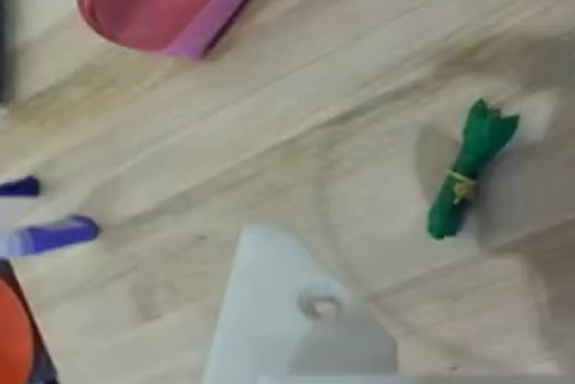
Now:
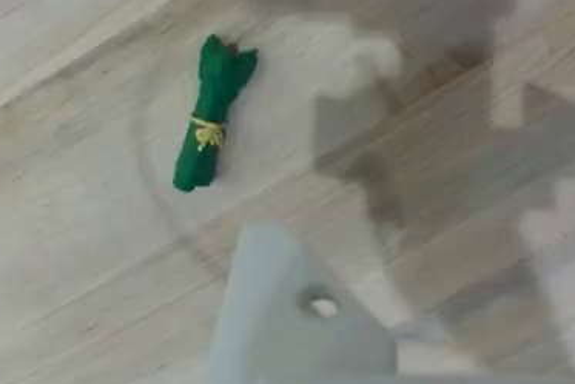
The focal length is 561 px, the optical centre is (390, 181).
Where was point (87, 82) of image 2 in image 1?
[360, 127]
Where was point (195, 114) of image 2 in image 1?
[455, 169]
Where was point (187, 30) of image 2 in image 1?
[454, 91]
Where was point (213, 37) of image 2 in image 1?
[481, 100]
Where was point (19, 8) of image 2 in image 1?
[318, 60]
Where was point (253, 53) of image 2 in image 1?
[515, 118]
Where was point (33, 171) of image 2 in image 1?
[303, 197]
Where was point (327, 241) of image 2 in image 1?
[556, 309]
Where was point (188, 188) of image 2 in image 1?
[439, 237]
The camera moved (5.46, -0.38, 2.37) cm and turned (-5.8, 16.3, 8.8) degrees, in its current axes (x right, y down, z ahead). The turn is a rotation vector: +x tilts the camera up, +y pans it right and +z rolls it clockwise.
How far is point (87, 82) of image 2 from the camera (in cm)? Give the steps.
Same point in image 1: (360, 127)
Lens distortion: small
With the camera's turn undone = (360, 127) rotated by (5.8, -16.3, -8.8) degrees = (178, 82)
Disparity in x = 178 − 87 = 91 px
Pixels from centre = 178 − 390 = -212 px
Depth = (focal length × move right − pixels from centre × move ahead) / disparity = (561 × 5.46 − (-212) × 2.37) / 91 = (3063.06 − (-502.44)) / 91 = 3565.5 / 91 = 39.2 cm
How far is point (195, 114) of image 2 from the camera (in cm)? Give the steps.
Same point in image 1: (455, 169)
Lens distortion: small
With the camera's turn undone = (455, 169) rotated by (5.8, -16.3, -8.8) degrees = (287, 114)
Disparity in x = 287 − 195 = 92 px
Pixels from centre = 287 − 390 = -103 px
Depth = (focal length × move right − pixels from centre × move ahead) / disparity = (561 × 5.46 − (-103) × 2.37) / 92 = (3063.06 − (-244.11)) / 92 = 3307.17 / 92 = 35.9 cm
